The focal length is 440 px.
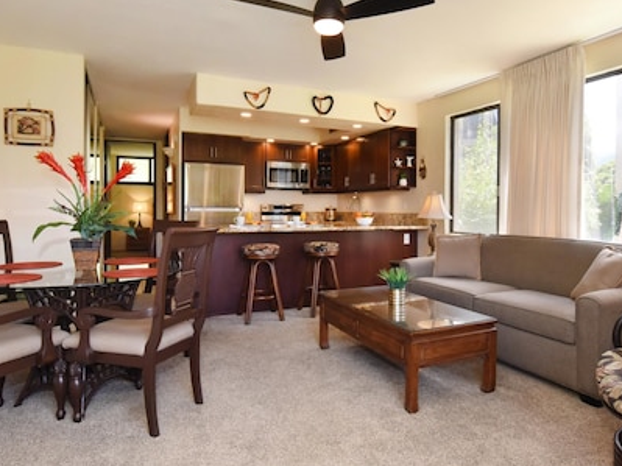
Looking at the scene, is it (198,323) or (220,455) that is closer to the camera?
(220,455)

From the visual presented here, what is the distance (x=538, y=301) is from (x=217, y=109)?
13.0ft

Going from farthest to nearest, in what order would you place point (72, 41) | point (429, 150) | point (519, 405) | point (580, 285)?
1. point (429, 150)
2. point (72, 41)
3. point (580, 285)
4. point (519, 405)

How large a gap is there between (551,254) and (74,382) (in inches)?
141

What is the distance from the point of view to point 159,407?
264cm

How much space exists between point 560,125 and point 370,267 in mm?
2691

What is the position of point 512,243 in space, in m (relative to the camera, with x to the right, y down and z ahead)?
(1.91, 0.10, 4.04)

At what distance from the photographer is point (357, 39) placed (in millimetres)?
3695

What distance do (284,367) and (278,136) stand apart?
445 centimetres

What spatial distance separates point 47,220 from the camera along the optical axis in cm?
434

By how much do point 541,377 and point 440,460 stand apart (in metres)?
1.36

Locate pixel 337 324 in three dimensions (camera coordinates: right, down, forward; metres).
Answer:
(0.22, 0.71, 3.43)

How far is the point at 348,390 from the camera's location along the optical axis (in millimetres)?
2829

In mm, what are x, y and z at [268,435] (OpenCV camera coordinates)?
(-206, 1029, 2291)

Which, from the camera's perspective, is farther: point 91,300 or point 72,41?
point 72,41

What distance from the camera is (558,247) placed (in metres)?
3.60

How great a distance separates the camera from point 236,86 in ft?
16.3

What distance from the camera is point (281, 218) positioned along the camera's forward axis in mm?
7166

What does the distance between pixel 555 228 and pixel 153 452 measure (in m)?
3.63

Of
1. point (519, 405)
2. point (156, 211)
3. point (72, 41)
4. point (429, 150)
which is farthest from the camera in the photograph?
point (156, 211)

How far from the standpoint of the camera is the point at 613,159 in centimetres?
362

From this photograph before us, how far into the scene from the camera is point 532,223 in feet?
13.6
